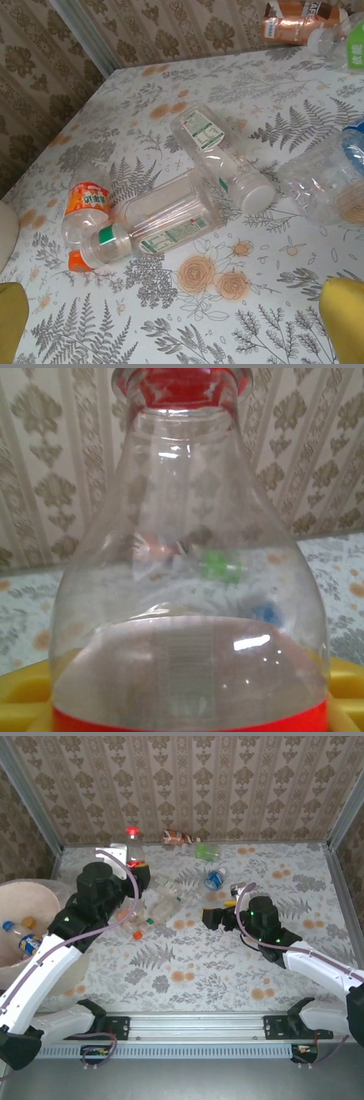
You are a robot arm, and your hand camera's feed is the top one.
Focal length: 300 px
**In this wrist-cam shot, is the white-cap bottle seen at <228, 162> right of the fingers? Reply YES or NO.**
YES

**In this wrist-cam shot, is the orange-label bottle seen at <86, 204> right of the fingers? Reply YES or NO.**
NO

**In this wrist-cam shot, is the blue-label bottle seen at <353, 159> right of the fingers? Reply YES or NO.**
YES

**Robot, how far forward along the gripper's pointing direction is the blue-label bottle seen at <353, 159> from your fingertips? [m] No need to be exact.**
0.15 metres

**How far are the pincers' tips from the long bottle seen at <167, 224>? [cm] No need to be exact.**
21 centimetres

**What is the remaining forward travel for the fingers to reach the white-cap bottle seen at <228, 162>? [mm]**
224 millimetres

